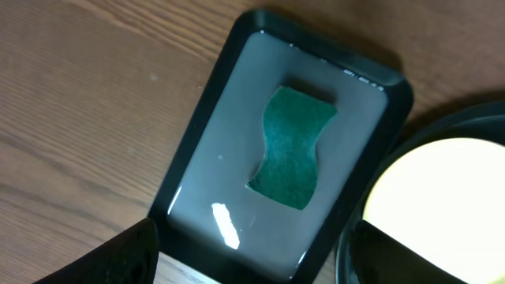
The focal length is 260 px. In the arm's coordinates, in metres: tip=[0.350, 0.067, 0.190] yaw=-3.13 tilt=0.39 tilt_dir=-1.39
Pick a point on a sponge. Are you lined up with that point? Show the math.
Sponge: pixel (298, 114)
Going straight down, the gripper lands at: (265, 163)
Offset right in the image ~ 0.033 m
Offset up in the image ~ 0.051 m
Image right, in the arm's axes = (cos(yaw), sin(yaw)) = (cos(-3.13), sin(-3.13)) = (-1.000, -0.012)
Image up, in the arm's axes = (-sin(yaw), cos(yaw)) = (0.012, -1.000)
Move = offset right * image right + offset up * image up = 0.033 * (-1.000, -0.012) + 0.051 * (0.012, -1.000) = (-0.032, -0.051) m
New position = tip + move = (0.350, 0.067) + (-0.032, -0.051) = (0.318, 0.016) m
Distance to move = sqrt((-0.032)**2 + (-0.051)**2) = 0.060 m
Lined up (within 0.02 m)? 0.060 >= 0.02, so no
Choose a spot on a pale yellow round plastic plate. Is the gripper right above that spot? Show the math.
Pale yellow round plastic plate: pixel (435, 205)
Going straight down, the gripper lands at: (265, 163)
Offset right in the image ~ 0.187 m
Offset up in the image ~ -0.046 m
Image right, in the arm's axes = (cos(yaw), sin(yaw)) = (cos(-3.13), sin(-3.13)) = (-1.000, -0.012)
Image up, in the arm's axes = (-sin(yaw), cos(yaw)) = (0.012, -1.000)
Move = offset right * image right + offset up * image up = 0.187 * (-1.000, -0.012) + (-0.046) * (0.012, -1.000) = (-0.188, 0.044) m
New position = tip + move = (0.350, 0.067) + (-0.188, 0.044) = (0.162, 0.111) m
Distance to move = sqrt((-0.188)**2 + 0.044**2) = 0.193 m
Lined up (within 0.02 m)? 0.193 >= 0.02, so no
